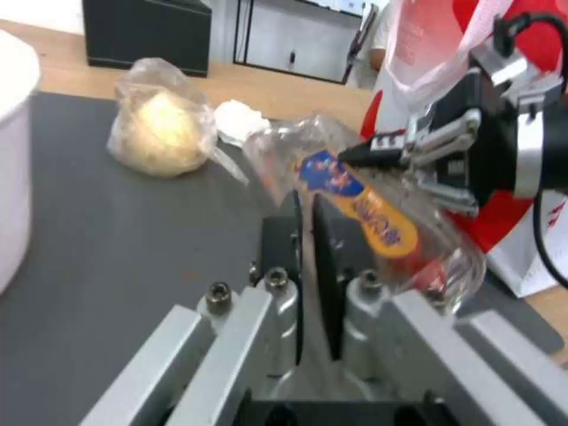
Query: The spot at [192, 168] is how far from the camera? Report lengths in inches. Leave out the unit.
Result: 12.0
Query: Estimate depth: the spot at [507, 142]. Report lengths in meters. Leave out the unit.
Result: 0.189
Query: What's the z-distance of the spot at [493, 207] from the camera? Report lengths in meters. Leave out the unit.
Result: 0.295
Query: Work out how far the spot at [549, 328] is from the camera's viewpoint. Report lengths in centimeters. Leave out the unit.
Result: 27.8
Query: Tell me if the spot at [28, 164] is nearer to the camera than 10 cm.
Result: nope
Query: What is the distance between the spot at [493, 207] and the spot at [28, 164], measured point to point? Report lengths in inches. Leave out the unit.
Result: 15.5
